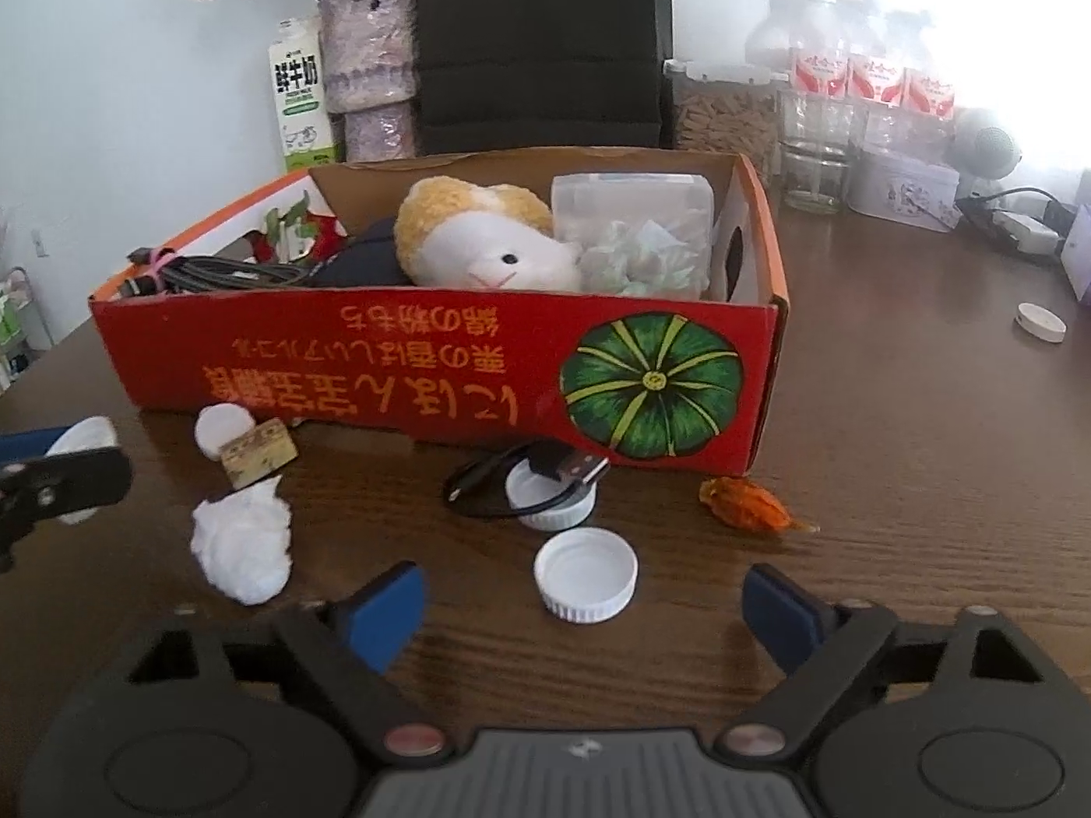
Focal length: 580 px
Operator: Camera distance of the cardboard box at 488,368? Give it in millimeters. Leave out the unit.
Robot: 195
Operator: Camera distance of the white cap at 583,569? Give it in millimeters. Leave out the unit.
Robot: 170
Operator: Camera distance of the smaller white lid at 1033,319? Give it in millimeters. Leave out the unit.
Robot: 303
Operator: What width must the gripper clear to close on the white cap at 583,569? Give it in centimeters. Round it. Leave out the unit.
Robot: 3
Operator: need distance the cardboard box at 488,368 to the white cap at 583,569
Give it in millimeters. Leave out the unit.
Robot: 75
